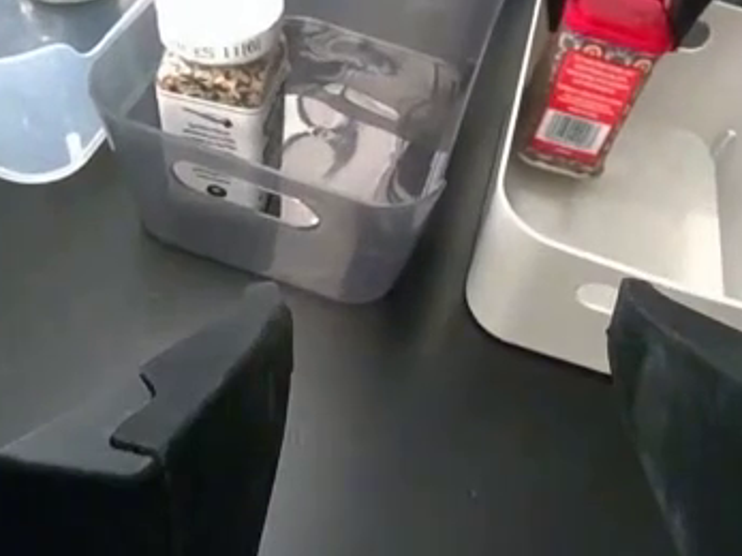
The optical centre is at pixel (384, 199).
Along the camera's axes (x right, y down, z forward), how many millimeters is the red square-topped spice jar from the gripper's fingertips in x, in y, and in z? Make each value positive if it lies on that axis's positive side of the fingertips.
[88, -89, 185]
